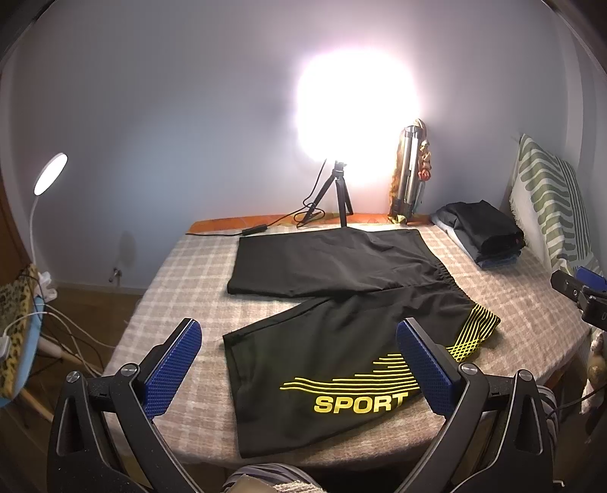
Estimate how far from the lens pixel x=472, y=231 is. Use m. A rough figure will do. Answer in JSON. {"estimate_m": 0.50}
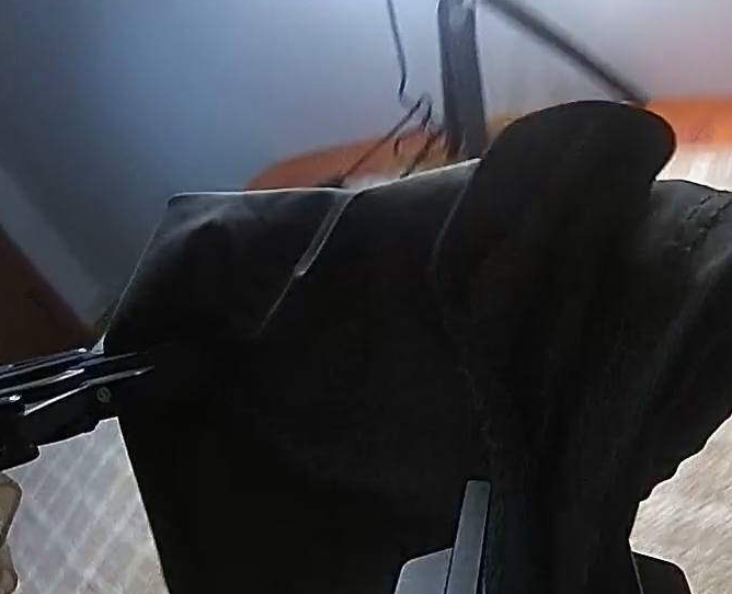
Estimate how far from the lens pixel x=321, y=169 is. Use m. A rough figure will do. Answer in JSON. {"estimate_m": 0.75}
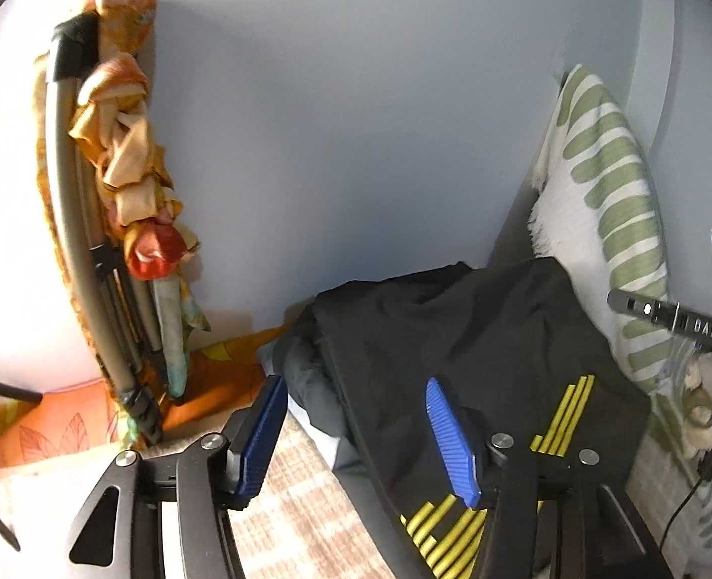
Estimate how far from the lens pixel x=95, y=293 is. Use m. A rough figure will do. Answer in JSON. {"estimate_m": 0.13}
